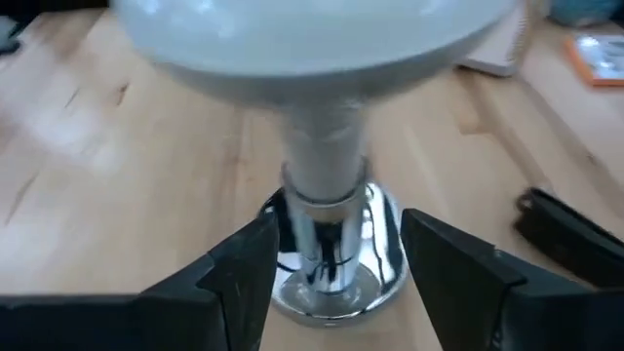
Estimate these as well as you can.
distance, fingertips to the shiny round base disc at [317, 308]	8 centimetres.
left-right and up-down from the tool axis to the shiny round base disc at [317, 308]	Left by 1 centimetre; down by 7 centimetres.
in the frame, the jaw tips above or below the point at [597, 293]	Above.
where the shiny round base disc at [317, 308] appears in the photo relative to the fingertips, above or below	Below.
